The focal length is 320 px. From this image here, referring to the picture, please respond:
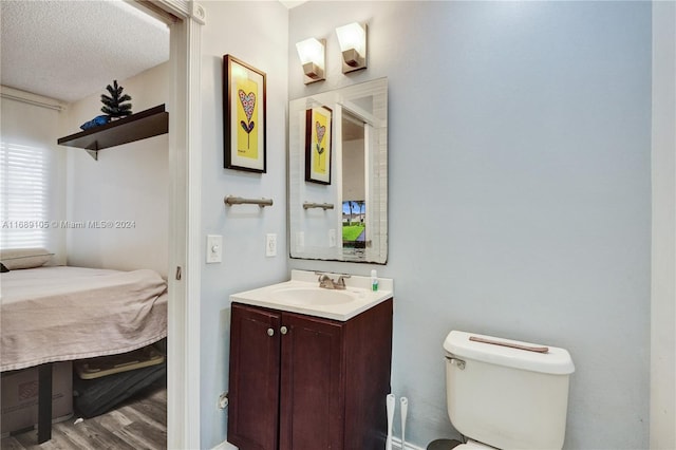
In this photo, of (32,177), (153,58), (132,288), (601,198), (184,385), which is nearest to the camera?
(601,198)

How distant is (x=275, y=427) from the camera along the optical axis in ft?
4.38

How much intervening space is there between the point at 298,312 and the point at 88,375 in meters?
1.65

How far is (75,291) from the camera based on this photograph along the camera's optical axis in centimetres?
182

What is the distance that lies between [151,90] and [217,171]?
1.69 metres

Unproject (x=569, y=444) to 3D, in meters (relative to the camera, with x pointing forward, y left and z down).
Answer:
(1.21, -0.87, 0.82)

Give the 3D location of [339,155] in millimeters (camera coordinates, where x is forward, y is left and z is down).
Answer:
(1727, -8, -370)

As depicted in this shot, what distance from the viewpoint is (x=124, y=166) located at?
2.79 metres

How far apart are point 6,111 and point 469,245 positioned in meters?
4.16

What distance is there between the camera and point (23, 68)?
2.68 metres

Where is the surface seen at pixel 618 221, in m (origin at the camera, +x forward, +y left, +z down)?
(1.13, -0.98, -0.01)

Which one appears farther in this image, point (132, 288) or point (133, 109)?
point (133, 109)

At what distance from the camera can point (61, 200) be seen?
10.8ft

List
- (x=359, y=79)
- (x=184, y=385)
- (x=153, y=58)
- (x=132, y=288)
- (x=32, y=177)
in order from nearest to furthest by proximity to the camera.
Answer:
(x=184, y=385), (x=359, y=79), (x=132, y=288), (x=153, y=58), (x=32, y=177)

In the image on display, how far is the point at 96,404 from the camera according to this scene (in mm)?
1994

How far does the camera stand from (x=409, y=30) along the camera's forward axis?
1.53 m

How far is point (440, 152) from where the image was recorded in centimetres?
146

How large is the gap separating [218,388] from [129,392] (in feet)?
3.60

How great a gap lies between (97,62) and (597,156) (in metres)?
3.33

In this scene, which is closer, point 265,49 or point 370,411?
point 370,411

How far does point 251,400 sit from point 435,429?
2.74ft

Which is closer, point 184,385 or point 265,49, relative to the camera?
point 184,385

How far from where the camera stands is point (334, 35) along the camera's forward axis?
1.75 meters
